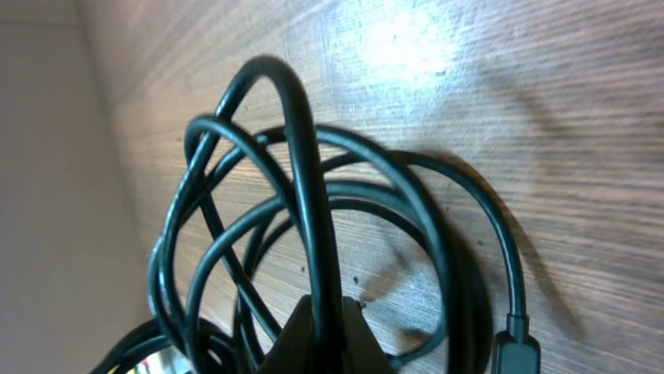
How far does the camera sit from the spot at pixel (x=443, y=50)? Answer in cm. 13.8 cm or so.
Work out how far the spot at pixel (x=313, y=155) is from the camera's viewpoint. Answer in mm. Estimated at 75 mm.
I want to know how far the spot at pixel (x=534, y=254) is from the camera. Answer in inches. 5.2 in.
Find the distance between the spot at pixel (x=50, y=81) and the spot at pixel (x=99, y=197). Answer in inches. 8.7 in
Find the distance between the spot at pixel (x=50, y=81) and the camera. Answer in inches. Maybe 23.7 in.
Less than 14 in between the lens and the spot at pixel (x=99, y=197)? no
